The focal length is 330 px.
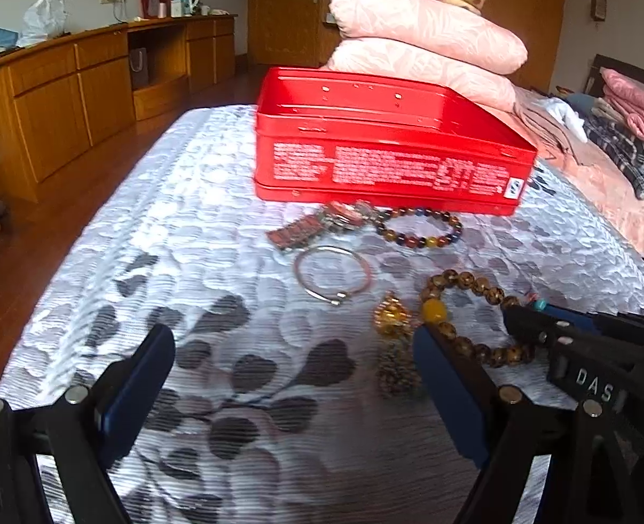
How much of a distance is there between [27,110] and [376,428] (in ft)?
5.105

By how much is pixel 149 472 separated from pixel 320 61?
4.129 m

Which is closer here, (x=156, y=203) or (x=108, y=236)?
(x=108, y=236)

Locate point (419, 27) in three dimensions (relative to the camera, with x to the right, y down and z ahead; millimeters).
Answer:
(312, -694, 774)

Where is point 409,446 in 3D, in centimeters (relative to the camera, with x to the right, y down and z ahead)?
(3.8, 7.9, 12.1)

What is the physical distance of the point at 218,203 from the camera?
0.790 ft

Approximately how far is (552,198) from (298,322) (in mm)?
348

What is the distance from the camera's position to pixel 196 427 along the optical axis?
117mm

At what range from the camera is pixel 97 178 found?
121.7 centimetres

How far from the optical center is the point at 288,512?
9.6 centimetres

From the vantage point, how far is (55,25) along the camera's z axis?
81.0 cm

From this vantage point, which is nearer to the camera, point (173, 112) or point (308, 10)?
point (173, 112)

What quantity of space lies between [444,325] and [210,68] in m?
2.720

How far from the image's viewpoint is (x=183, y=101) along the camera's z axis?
1901 millimetres

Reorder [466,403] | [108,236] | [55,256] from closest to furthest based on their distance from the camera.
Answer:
[466,403], [108,236], [55,256]

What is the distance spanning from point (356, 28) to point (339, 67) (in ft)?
0.476

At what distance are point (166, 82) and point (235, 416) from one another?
83.83 inches

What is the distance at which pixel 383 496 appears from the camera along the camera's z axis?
0.103m

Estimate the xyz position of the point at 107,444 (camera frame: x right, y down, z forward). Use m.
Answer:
(-0.048, 0.044, 0.056)

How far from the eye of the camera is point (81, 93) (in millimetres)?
1082

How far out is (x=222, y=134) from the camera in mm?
343

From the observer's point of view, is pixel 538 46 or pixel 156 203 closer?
pixel 156 203

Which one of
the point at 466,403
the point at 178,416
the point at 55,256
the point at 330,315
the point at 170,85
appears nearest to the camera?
the point at 466,403
